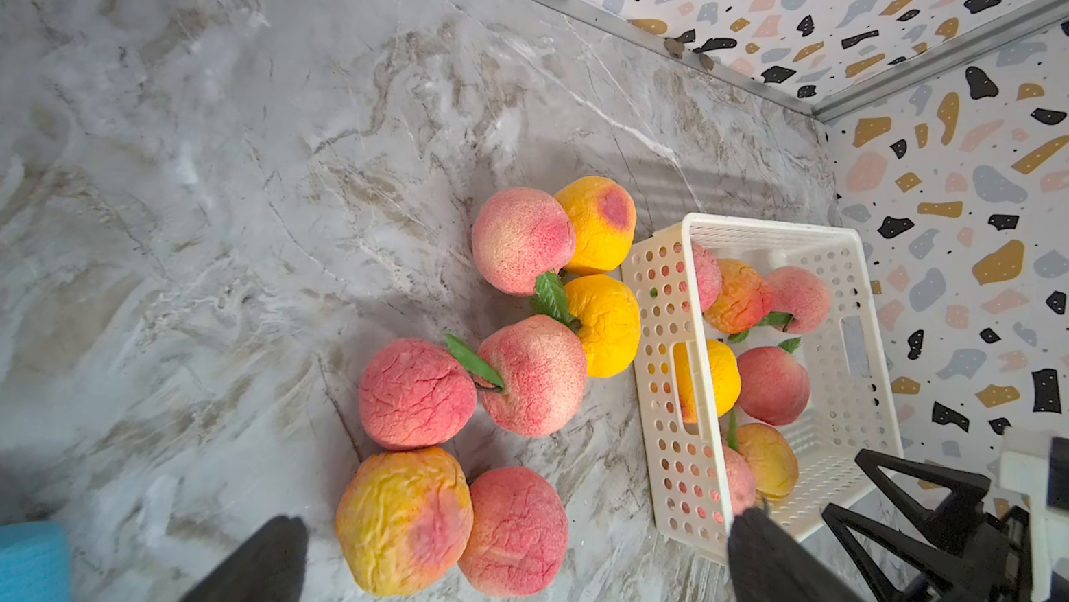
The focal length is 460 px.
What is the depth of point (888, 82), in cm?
69.7
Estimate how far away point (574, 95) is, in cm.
43.3
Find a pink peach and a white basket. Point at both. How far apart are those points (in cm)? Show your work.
Pink peach: at (522, 233), depth ~ 29.3 cm
White basket: at (847, 421), depth ~ 55.2 cm
Gap in the image plane ~ 43.6 cm
Depth gap = 55.2 - 29.3 = 25.9 cm
Straight-line distance = sqrt(gap in the image plane**2 + depth gap**2) = sqrt(43.6**2 + 25.9**2) = 50.7 cm
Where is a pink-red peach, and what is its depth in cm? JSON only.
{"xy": [513, 556], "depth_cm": 25.7}
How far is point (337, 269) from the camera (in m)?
0.287
